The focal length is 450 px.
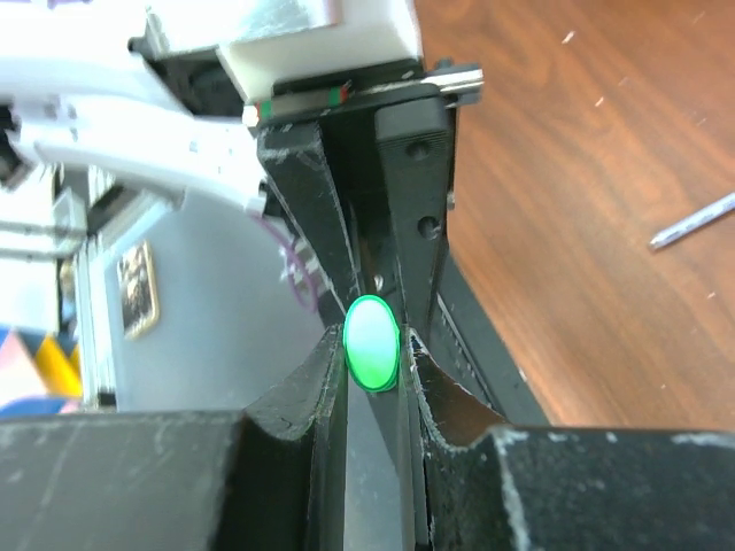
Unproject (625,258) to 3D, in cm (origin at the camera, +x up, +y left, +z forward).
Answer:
(2.0, -20.9, 37.7)

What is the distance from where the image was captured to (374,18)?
0.126 meters

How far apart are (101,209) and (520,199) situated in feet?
3.140

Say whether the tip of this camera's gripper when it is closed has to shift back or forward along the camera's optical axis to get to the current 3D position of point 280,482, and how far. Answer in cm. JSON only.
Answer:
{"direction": "back", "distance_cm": 9.3}

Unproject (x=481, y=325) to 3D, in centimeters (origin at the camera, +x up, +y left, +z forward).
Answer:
(-4.1, -9.9, 42.8)

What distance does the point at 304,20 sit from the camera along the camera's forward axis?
0.098 metres

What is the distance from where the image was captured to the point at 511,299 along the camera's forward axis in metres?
0.418

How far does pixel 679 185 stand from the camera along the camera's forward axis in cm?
37.0

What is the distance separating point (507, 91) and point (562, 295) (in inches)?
9.08

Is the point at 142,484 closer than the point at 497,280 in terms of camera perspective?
Yes

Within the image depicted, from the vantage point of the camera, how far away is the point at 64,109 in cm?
34.1

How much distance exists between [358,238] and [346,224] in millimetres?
13

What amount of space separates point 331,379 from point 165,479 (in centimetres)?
6.9

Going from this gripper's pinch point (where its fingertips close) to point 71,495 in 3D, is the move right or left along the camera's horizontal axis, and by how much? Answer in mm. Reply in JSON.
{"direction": "left", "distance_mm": 20}

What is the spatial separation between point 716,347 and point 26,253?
7.882ft

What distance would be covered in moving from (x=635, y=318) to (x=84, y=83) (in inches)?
16.81

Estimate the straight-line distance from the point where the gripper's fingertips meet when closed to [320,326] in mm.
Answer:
372

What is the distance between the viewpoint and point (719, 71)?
376 millimetres

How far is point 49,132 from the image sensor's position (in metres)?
0.340

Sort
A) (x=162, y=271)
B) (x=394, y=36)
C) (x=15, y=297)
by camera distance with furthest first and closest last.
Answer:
(x=15, y=297) > (x=162, y=271) > (x=394, y=36)

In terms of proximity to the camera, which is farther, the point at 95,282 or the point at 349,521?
the point at 95,282

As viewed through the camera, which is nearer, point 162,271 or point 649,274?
point 649,274

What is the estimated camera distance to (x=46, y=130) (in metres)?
0.339

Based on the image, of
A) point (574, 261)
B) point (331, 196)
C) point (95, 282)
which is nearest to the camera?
point (331, 196)

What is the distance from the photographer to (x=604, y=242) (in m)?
0.389

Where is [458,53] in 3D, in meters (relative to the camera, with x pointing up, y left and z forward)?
(0.267, -0.096, 0.523)

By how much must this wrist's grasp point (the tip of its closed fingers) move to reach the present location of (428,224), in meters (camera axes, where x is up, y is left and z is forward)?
(0.039, -0.021, 0.017)
